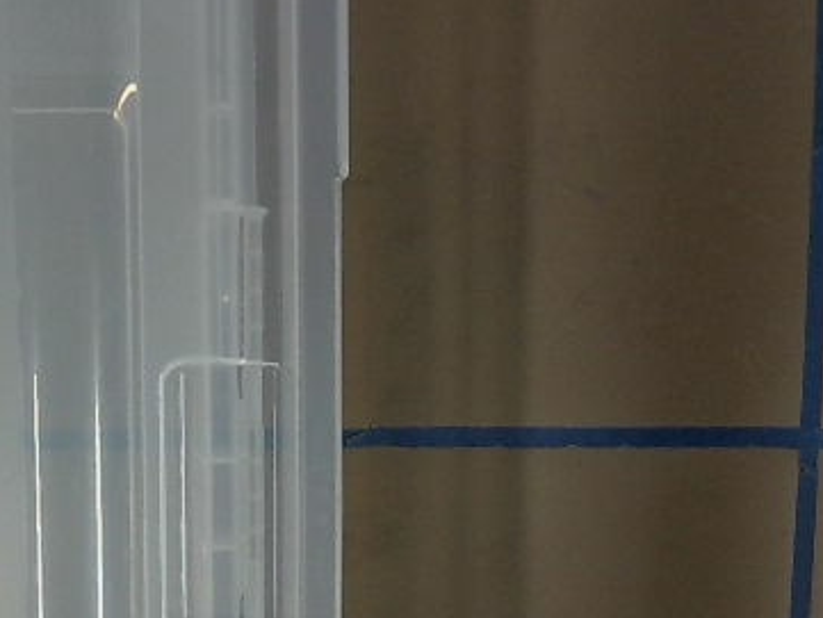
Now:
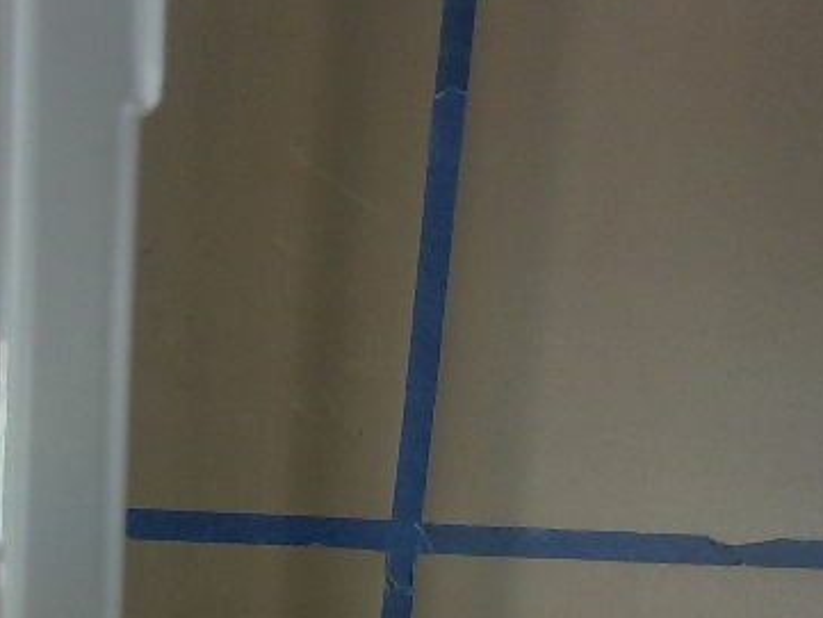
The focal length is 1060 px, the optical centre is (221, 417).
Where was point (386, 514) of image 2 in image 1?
[796, 423]
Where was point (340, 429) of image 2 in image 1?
[764, 369]
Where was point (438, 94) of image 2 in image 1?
[815, 151]
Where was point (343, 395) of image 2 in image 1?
[764, 346]
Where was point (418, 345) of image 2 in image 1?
[811, 311]
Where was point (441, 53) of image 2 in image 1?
[815, 125]
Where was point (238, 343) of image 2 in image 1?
[695, 316]
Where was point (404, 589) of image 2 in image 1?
[811, 474]
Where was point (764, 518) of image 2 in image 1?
out of view
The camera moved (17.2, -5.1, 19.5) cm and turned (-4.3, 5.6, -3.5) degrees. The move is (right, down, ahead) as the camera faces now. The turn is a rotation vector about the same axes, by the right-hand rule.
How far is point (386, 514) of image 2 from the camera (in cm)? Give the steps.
In image 1: (796, 423)
Lens distortion: small
Without the rotation = (796, 423) rotated by (4.3, -5.6, 3.5) degrees = (670, 375)
Parallax in x = 670 - 386 = 284 px
Pixels from centre = 670 - 221 = 449 px
Depth = (focal length * move right - pixels from centre * move ahead) / parallax = (1060 * 17.2 - 449 * 19.5) / 284 = (18232 - 8755.5) / 284 = 9476.5 / 284 = 33.4 cm
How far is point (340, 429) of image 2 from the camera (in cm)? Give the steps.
In image 1: (764, 369)
Lens distortion: small
Without the rotation = (764, 369) rotated by (4.3, -5.6, 3.5) degrees = (646, 322)
Parallax in x = 646 - 340 = 306 px
Pixels from centre = 646 - 221 = 425 px
Depth = (focal length * move right - pixels from centre * move ahead) / parallax = (1060 * 17.2 - 425 * 19.5) / 306 = (18232 - 8287.5) / 306 = 9944.5 / 306 = 32.5 cm
